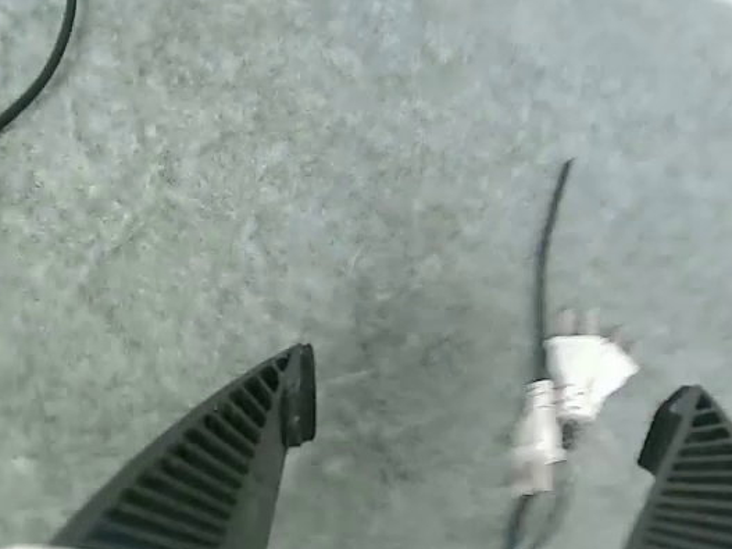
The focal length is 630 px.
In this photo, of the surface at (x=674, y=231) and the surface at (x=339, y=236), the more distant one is the surface at (x=674, y=231).
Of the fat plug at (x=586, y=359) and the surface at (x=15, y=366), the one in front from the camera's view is the surface at (x=15, y=366).
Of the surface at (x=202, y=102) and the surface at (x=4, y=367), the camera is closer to the surface at (x=4, y=367).
